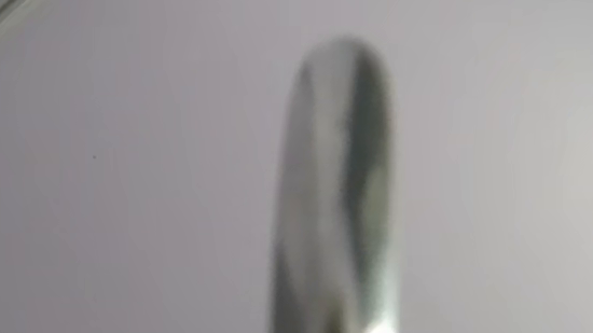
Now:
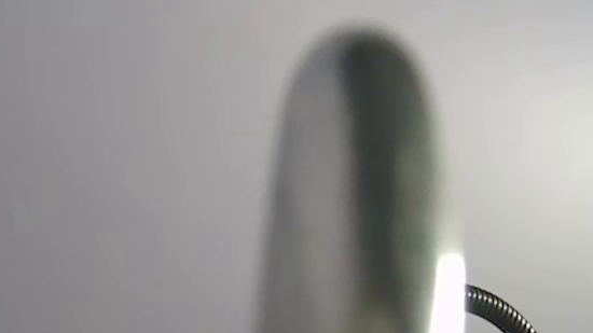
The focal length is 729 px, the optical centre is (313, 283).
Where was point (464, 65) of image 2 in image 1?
out of view
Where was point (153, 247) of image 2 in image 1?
[428, 312]
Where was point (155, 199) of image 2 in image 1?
[439, 268]
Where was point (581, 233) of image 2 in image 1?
out of view
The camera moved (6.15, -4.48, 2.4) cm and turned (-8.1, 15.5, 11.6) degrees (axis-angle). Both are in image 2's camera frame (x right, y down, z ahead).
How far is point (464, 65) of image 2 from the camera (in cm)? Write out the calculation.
Same point in image 1: out of view, so can't triangulate
Depth by eye ≈ 71.7 cm
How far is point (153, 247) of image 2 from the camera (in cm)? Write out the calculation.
Same point in image 1: (428, 312)
Lens distortion: small
Without the rotation = (428, 312) rotated by (8.1, -15.5, -11.6) degrees = (224, 205)
Parallax in x = 224 - 153 = 71 px
Pixels from centre = 224 - 313 = -89 px
Depth = (focal length · move right - pixels from centre · move ahead) / parallax = (729 · 6.15 - (-89) · 2.4) / 71 = (4483.35 - (-213.6)) / 71 = 4696.95 / 71 = 66.2 cm
